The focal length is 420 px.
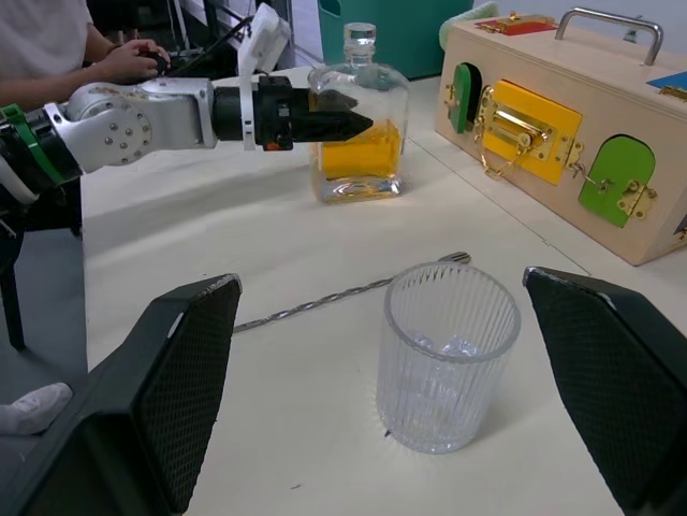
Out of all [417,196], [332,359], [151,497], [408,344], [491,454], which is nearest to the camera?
[151,497]

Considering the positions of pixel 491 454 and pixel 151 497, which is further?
pixel 491 454

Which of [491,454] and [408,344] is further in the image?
[491,454]

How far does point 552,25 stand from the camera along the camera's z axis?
47.8 centimetres

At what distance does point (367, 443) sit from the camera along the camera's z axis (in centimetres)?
25.3

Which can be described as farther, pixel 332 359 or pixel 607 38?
pixel 607 38

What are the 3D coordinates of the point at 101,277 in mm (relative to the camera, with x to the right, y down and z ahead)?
(-205, 20, 355)

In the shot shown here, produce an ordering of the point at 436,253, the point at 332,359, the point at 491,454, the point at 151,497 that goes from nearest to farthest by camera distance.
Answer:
the point at 151,497 → the point at 491,454 → the point at 332,359 → the point at 436,253

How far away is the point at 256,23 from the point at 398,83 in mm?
155

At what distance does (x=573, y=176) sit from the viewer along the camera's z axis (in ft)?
1.282

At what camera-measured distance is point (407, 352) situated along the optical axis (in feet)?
0.663

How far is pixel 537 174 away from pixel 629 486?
0.408 m

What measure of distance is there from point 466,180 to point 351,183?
0.137 m

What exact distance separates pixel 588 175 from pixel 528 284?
0.336 m

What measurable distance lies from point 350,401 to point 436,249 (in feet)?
0.562

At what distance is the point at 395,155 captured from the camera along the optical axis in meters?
0.423

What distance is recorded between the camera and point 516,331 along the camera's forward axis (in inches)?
7.73

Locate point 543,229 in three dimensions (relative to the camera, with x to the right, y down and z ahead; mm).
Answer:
(193, -23, 408)

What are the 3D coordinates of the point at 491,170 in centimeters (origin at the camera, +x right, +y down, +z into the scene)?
(16.7, -9.5, 47.9)

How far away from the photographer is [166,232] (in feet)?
1.318

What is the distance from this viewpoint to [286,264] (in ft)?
1.217

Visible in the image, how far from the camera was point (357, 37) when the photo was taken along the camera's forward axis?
1.204ft

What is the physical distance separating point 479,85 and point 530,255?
8.34 inches
